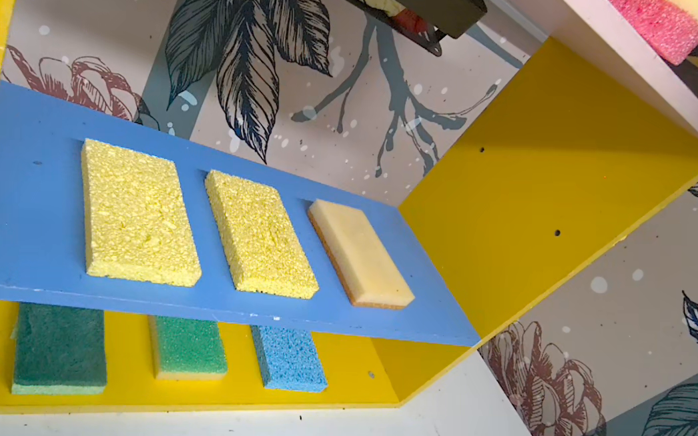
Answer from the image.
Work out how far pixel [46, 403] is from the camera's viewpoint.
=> Looks like 30.6 cm.
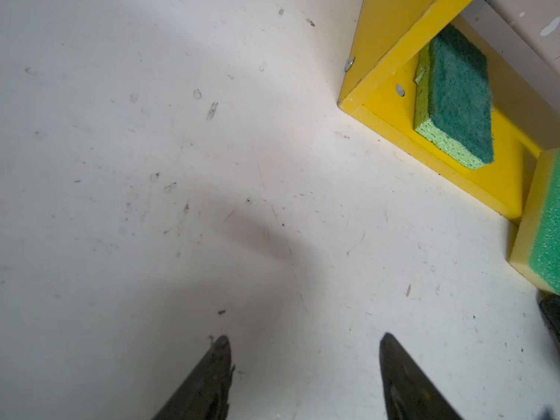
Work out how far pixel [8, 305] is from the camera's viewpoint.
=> Looks like 9.5 cm.
